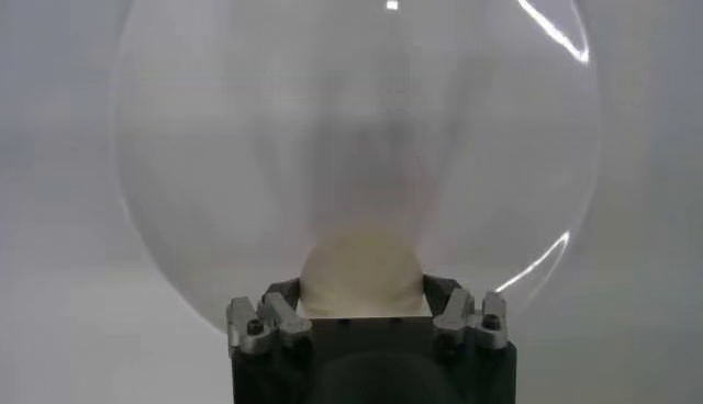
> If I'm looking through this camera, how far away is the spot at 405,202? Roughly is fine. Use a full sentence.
The distance between the lens and the spot at 405,202 is 26 centimetres.
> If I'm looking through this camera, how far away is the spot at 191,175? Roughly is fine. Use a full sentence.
The distance between the lens and the spot at 191,175 is 23 centimetres.
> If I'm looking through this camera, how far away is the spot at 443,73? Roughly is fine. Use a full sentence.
The distance between the lens and the spot at 443,73 is 25 centimetres.
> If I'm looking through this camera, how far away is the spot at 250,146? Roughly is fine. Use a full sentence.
The distance between the lens and the spot at 250,146 is 24 centimetres.
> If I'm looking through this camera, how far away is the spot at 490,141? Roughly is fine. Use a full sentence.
The distance between the lens and the spot at 490,141 is 26 centimetres.
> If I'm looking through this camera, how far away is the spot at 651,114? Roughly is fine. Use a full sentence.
The distance between the lens and the spot at 651,114 is 28 centimetres.
